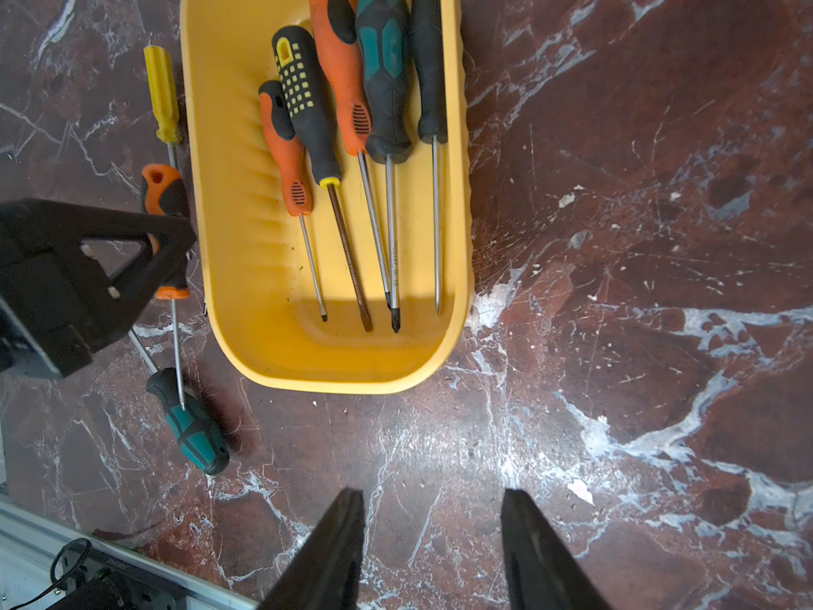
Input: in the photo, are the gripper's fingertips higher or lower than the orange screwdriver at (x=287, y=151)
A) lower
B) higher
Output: A
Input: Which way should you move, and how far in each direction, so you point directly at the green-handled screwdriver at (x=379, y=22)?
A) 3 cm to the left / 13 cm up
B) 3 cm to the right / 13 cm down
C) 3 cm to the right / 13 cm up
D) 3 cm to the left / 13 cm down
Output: A
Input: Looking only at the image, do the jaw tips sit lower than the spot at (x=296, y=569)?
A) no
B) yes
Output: A
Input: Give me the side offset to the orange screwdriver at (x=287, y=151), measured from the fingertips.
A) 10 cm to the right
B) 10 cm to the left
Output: B
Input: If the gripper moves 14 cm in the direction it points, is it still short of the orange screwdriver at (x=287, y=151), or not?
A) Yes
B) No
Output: A
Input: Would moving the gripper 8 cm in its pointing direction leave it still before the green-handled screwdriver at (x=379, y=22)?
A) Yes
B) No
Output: A
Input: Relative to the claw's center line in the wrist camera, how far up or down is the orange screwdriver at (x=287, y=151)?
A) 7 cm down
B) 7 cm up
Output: B
